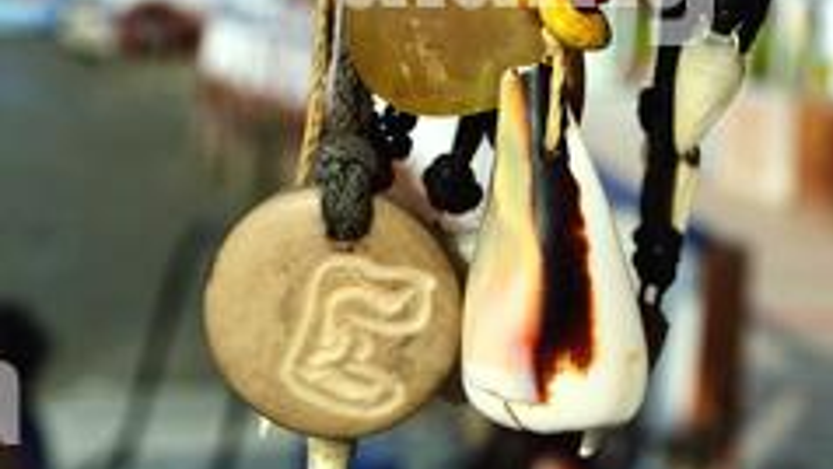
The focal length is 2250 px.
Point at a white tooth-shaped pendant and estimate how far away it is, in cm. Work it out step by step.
Position in the image: (547, 285)
Opposite edges: (530, 68), (565, 432)
Size in pixels = sqrt((565 - 530)**2 + (432 - 68)**2) = 366 px
True size ~ 4.0 cm
Distance from the camera = focal length * true size / size in pixels = 2250 * 4.0 / 366 = 24.6 cm
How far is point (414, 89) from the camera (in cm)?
25.2
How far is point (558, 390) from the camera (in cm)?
24.2
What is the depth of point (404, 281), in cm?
25.1
